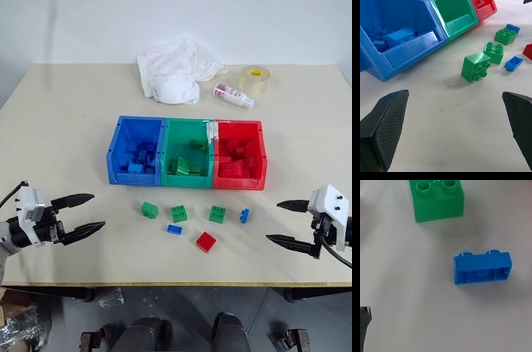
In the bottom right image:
1. Can you tell how far point column 456, row 305 is from the camera?
Somewhere near 17.1 cm.
2. How far off is the small blue block at column 482, row 266 from whoever took this picture?
Looks like 16.7 cm.
3. Report the point-to-point distance between the small blue block at column 482, row 266 and point column 452, row 300.
~2.7 cm
4. Distance between point column 490, row 252 and point column 456, row 305 please
It's about 3.6 cm.
5. Range to point column 490, row 252?
Roughly 17.3 cm from the viewpoint.
6. camera to point column 528, row 309 distance pls
I'd say 16.8 cm.
7. Give the depth of point column 452, row 300 relative to the camera.
The depth is 17.3 cm.
8. Is point column 526, row 287 at less than 40 cm from the camera?
yep
